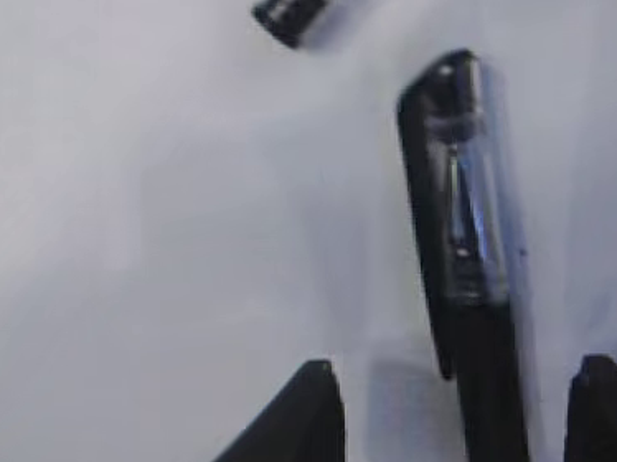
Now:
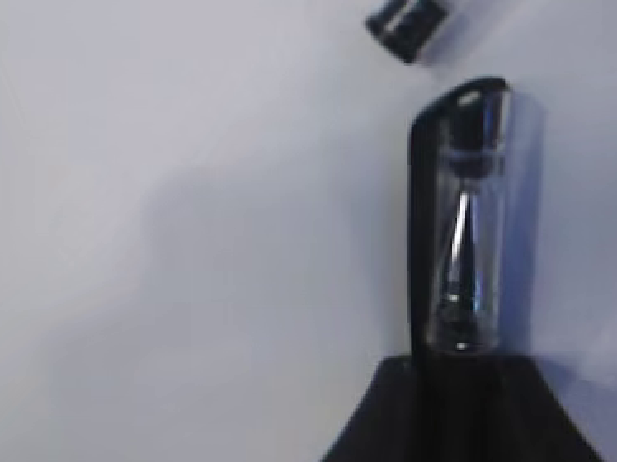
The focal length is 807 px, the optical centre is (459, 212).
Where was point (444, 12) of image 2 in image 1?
[324, 1]
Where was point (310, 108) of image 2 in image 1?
[202, 95]
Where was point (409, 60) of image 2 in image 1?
[295, 48]
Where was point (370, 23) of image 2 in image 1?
[257, 13]
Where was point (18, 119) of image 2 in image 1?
out of view
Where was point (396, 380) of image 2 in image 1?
on the gripper
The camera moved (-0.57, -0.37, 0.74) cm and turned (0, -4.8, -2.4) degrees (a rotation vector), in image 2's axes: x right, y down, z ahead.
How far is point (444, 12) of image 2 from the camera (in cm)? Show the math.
Match in image 1: (324, 1)
Lens distortion: small
Corrected for the turn = (324, 1) rotated by (0, 4.8, 2.4) degrees = (402, -1)
Disparity in x = 402 − 444 = -42 px
Pixels from centre = 402 − 459 = -57 px
Depth = (focal length × move right − pixels from centre × move ahead) / disparity = (807 × (-0.57) − (-57) × 0.74) / (-42) = (-459.99 − (-42.18)) / (-42) = -417.81 / (-42) = 9.9 cm
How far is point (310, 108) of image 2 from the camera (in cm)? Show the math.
Match in image 1: (202, 95)
Lens distortion: small
Corrected for the turn = (202, 95) rotated by (0, 4.8, 2.4) degrees = (280, 89)
Disparity in x = 280 − 310 = -30 px
Pixels from centre = 280 − 459 = -179 px
Depth = (focal length × move right − pixels from centre × move ahead) / disparity = (807 × (-0.57) − (-179) × 0.74) / (-30) = (-459.99 − (-132.46)) / (-30) = -327.53 / (-30) = 10.9 cm
